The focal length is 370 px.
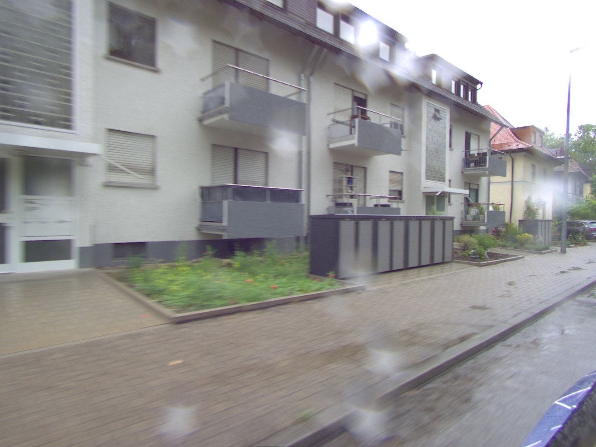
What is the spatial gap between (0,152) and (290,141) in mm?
7846

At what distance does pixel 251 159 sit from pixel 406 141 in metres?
8.70

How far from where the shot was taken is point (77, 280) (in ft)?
23.4

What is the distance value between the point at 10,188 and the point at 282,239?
7.42m

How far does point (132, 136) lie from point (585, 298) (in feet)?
33.4

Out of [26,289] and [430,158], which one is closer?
[26,289]

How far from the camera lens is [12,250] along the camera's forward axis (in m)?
6.52

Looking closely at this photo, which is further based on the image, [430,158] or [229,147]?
[430,158]

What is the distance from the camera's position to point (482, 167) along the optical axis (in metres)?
20.3

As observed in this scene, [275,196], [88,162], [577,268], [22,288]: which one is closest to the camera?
[22,288]

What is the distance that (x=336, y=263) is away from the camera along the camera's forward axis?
25.9 feet

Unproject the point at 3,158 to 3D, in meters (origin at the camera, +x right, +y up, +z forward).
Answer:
(-5.39, 1.14, 6.38)

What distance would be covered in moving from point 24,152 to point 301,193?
25.7 feet

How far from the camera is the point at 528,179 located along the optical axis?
2868 cm

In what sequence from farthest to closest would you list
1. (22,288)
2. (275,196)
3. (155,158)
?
1. (275,196)
2. (155,158)
3. (22,288)

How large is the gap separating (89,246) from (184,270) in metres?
2.47

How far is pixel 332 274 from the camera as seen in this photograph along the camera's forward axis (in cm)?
726

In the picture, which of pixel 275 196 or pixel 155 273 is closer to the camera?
pixel 155 273

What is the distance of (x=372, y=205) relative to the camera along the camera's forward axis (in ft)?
43.0

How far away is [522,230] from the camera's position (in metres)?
17.7

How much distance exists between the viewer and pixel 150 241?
895 centimetres

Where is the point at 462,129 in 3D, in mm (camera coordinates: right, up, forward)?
(8894, 4906, 20765)

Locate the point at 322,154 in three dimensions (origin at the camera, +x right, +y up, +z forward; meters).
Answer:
(0.86, 2.37, 13.17)
